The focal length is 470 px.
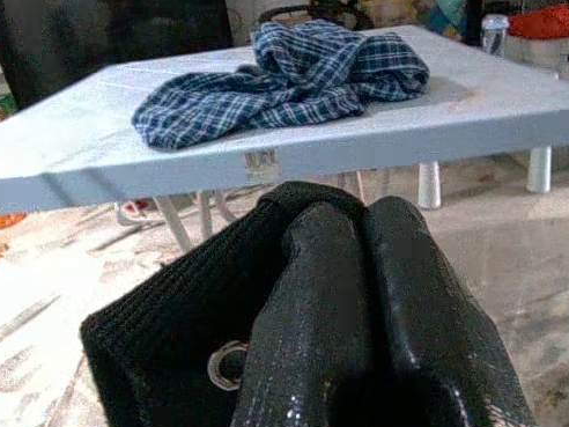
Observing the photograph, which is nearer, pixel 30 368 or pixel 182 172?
pixel 182 172

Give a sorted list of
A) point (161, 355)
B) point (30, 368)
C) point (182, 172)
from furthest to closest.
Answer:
point (30, 368) → point (182, 172) → point (161, 355)

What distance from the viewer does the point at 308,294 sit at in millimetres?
67

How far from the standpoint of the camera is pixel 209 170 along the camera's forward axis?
1.584ft

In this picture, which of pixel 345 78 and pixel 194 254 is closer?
pixel 194 254

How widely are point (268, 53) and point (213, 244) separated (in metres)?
0.468

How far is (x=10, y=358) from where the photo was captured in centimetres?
137.8

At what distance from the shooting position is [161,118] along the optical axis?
49.9 cm

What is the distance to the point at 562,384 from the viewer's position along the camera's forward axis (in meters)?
1.001

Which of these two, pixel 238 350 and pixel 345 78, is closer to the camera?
pixel 238 350

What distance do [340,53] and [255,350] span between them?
1.668ft

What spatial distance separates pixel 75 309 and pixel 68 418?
44.0 cm

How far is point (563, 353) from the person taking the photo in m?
1.072

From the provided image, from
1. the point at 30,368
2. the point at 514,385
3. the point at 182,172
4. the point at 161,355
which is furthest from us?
the point at 30,368

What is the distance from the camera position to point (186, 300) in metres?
0.087

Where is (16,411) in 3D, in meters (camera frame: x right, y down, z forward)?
(-0.646, 0.478, 1.201)

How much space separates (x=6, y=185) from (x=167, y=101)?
18.1 cm

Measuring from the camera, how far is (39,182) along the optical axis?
19.19 inches

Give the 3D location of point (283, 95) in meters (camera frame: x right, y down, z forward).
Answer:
(-0.001, -0.134, 0.529)

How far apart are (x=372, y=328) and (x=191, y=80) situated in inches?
20.87

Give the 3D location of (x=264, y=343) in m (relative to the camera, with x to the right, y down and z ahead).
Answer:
(-0.003, 0.018, 0.065)

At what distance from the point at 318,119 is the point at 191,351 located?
0.447m

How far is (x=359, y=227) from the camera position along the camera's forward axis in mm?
98
